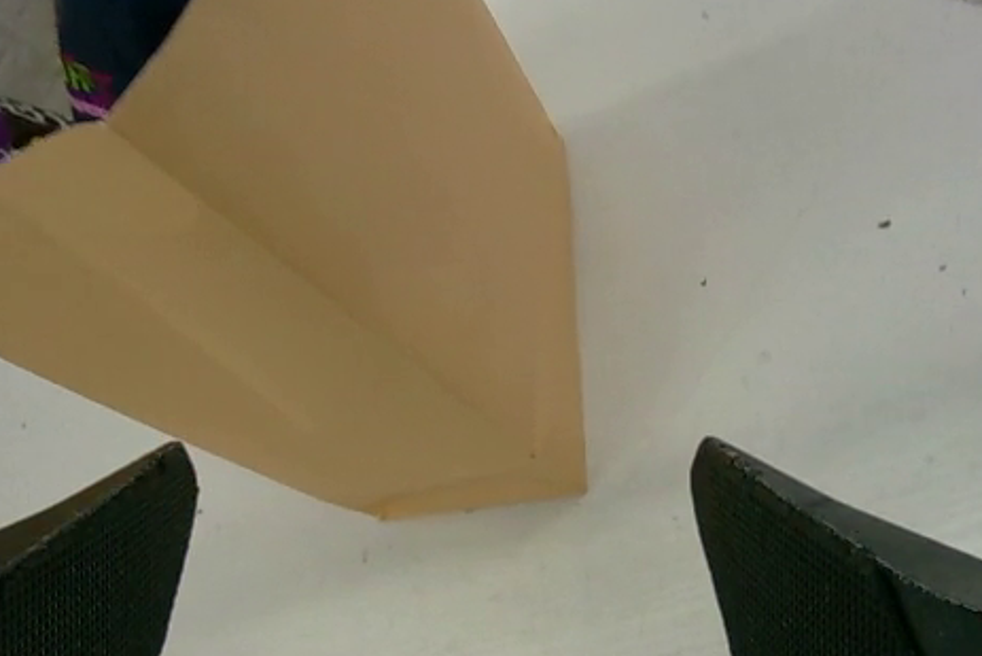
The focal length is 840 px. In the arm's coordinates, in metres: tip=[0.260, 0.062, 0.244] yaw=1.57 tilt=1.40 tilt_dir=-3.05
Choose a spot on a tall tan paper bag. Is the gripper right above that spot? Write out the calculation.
Tall tan paper bag: at (300, 260)
Spot straight below the gripper: (727, 640)
Offset right in the image ≈ -0.054 m
Offset up in the image ≈ 0.070 m
Image right, in the arm's axes = (cos(yaw), sin(yaw)) = (cos(1.57), sin(1.57)) = (0.001, 1.000)
Image up, in the arm's axes = (-sin(yaw), cos(yaw)) = (-1.000, 0.001)
Move = offset right × image right + offset up × image up = -0.054 × (0.001, 1.000) + 0.070 × (-1.000, 0.001) = (-0.070, -0.054) m
Target = tip + move = (0.260, 0.062) + (-0.070, -0.054) = (0.190, 0.008) m
Distance to move = √((-0.070)² + (-0.054)²) = 0.088 m
Lined up (within 0.02 m)? 0.088 ≥ 0.02, so no
